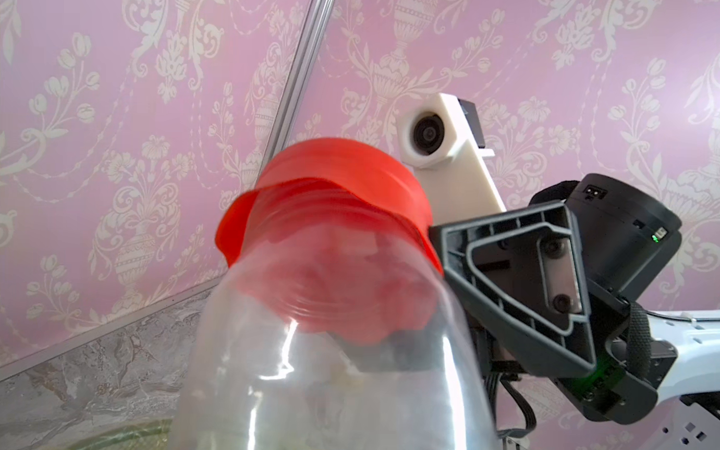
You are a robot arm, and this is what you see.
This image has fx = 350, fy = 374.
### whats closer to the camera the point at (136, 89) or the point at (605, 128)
The point at (136, 89)

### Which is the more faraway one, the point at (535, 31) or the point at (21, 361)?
The point at (535, 31)

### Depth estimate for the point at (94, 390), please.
About 46 centimeters

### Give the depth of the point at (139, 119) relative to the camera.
About 50 centimeters

